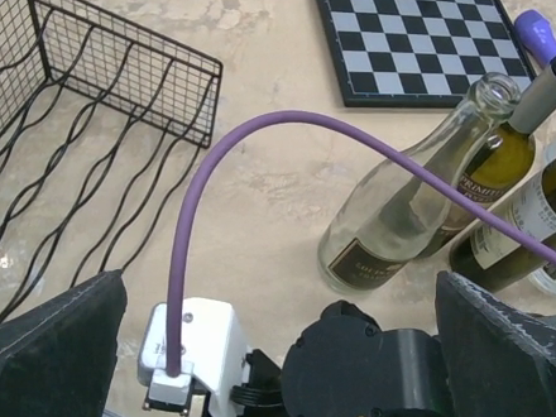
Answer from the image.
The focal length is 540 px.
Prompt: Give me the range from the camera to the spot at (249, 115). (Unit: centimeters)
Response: 65.3

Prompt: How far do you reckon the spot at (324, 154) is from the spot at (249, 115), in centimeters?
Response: 10.1

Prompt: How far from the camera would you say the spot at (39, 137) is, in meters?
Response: 0.583

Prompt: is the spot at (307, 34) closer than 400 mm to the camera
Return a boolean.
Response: False

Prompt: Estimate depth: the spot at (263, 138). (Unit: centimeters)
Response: 64.1

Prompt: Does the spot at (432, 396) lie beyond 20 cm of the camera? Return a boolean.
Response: True

